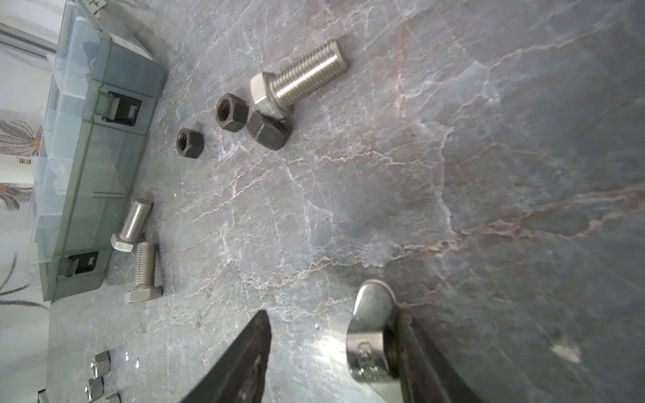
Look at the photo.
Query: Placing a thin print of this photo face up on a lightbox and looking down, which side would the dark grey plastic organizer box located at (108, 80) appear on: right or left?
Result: left
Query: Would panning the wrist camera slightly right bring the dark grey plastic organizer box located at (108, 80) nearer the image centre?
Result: no
